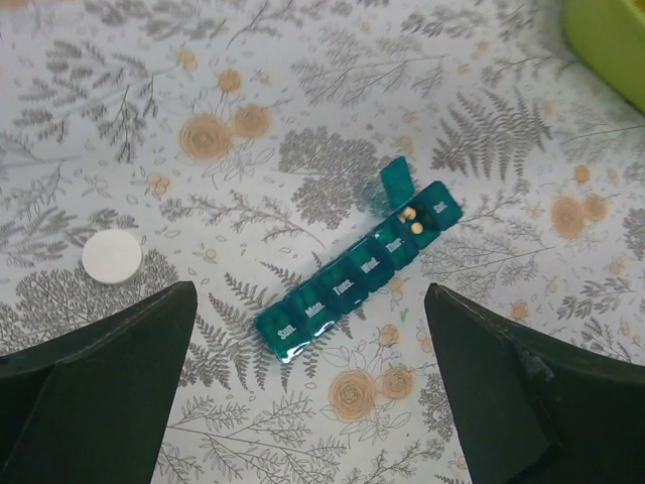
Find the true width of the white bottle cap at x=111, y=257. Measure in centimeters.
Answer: 3.9 centimeters
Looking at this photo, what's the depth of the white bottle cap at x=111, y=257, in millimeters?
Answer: 275 millimeters
